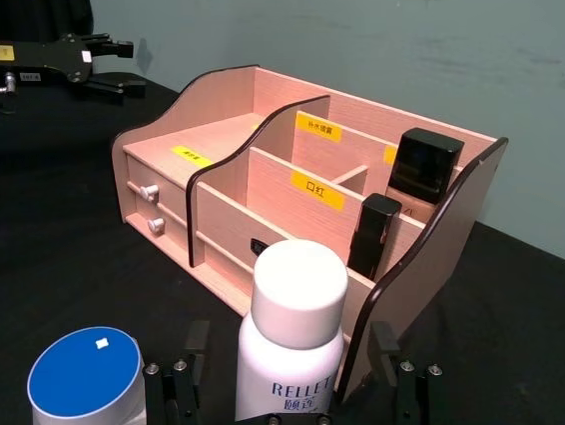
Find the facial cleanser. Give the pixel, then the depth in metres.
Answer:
(294, 336), 0.140 metres

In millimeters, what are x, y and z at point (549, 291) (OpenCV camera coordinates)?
(249, 73, 370)

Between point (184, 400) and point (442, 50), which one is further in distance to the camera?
point (442, 50)

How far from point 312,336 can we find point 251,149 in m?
0.218

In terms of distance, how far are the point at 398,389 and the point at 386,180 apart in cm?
21.7

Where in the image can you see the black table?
[44, 218]

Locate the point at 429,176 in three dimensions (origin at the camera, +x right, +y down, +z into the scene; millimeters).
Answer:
(99, -24, 267)

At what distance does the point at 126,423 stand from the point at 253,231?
13.6 centimetres

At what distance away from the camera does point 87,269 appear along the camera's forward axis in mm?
339

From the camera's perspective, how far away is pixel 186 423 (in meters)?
0.117

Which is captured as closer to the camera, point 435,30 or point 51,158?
point 435,30

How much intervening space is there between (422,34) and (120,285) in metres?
0.416

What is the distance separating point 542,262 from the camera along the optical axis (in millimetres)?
407

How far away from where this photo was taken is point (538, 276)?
1.271ft

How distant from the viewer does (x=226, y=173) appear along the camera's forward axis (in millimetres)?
325

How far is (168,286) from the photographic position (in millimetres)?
332

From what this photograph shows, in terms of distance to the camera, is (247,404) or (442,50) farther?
(442,50)

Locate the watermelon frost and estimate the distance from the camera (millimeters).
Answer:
[86, 380], 193 millimeters

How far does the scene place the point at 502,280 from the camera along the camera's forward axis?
1.235 feet

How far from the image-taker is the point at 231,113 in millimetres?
449
